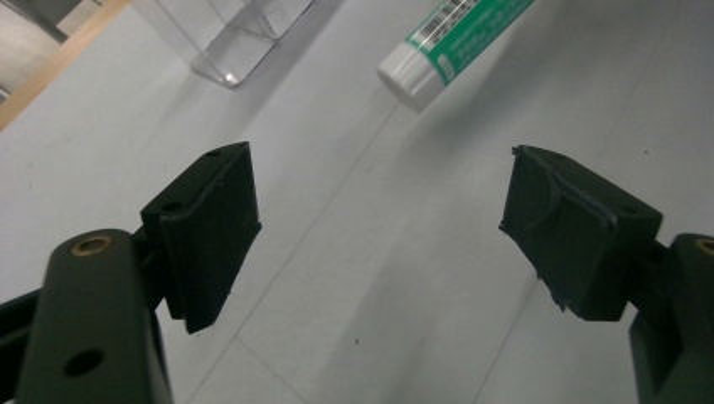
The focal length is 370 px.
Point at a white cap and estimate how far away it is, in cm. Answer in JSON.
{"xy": [408, 73], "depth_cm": 13.5}
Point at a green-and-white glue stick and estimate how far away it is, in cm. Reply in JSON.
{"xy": [467, 22], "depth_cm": 13.3}
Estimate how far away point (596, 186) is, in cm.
8.2
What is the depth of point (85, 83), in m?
0.288
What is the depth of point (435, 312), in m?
0.137
